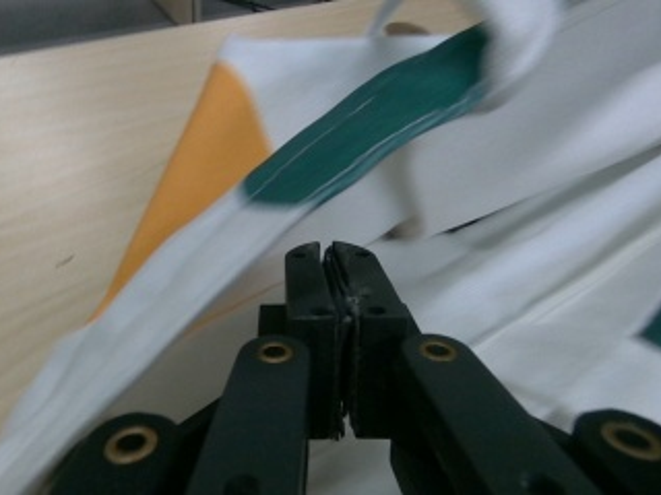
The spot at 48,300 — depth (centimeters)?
19.8 centimeters
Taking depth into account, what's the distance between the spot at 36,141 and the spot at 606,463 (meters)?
0.308 meters
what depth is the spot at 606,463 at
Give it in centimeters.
5.3 centimeters
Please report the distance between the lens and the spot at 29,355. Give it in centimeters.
18.0 centimeters
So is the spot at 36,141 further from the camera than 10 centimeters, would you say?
Yes
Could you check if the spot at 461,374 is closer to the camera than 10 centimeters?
Yes
